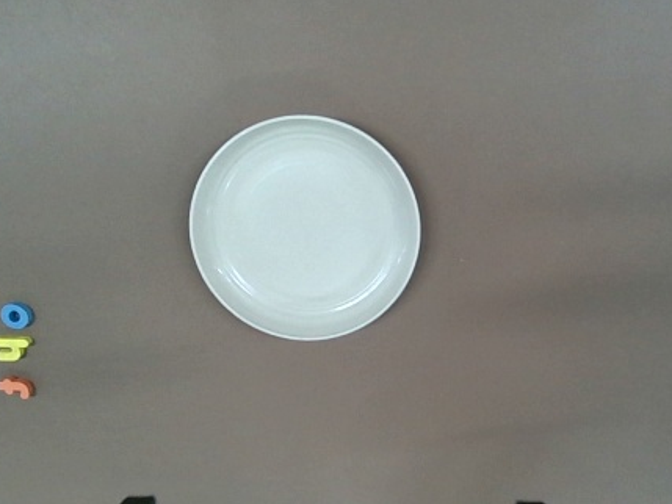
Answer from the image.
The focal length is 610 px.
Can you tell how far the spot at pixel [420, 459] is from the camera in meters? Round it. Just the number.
0.61
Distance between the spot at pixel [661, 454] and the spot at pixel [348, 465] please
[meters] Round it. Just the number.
0.33
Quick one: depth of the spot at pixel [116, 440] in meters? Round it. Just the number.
0.62
